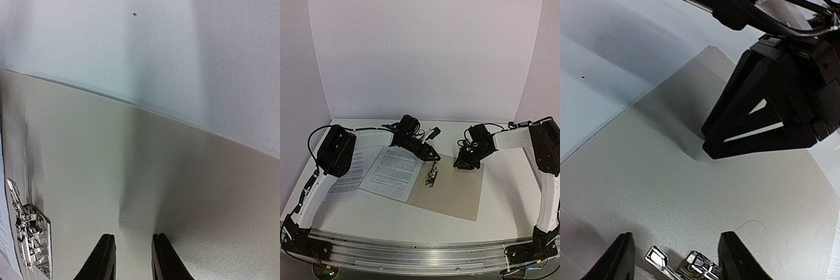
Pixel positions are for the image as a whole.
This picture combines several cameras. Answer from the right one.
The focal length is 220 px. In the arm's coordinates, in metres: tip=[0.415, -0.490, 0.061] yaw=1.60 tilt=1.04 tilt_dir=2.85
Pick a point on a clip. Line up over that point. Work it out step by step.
Clip: pixel (685, 267)
Going straight down, the gripper lands at: (644, 243)
Offset right in the image: about 0.030 m
Offset up in the image: about -0.017 m
Image right, in the arm's axes = (cos(yaw), sin(yaw)) = (cos(1.60), sin(1.60)) = (-0.029, 1.000)
Image up, in the arm's axes = (-sin(yaw), cos(yaw)) = (-1.000, -0.029)
Move = offset right * image right + offset up * image up = 0.030 * (-0.029, 1.000) + (-0.017) * (-1.000, -0.029) = (0.016, 0.030) m
New position = tip + move = (0.415, -0.490) + (0.016, 0.030) = (0.431, -0.460) m
Distance to move = sqrt(0.016^2 + 0.030^2) = 0.034 m
Lined up already (within 0.02 m)? 0.034 >= 0.02, so no
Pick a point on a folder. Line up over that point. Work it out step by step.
Folder: pixel (670, 175)
Going straight down, the gripper lands at: (644, 243)
Offset right in the image: about 0.016 m
Offset up in the image: about 0.050 m
Image right, in the arm's axes = (cos(yaw), sin(yaw)) = (cos(1.60), sin(1.60)) = (-0.029, 1.000)
Image up, in the arm's axes = (-sin(yaw), cos(yaw)) = (-1.000, -0.029)
Move = offset right * image right + offset up * image up = 0.016 * (-0.029, 1.000) + 0.050 * (-1.000, -0.029) = (-0.050, 0.015) m
New position = tip + move = (0.415, -0.490) + (-0.050, 0.015) = (0.365, -0.475) m
Distance to move = sqrt((-0.050)^2 + 0.015^2) = 0.052 m
Lined up already (within 0.02 m)? 0.052 >= 0.02, so no
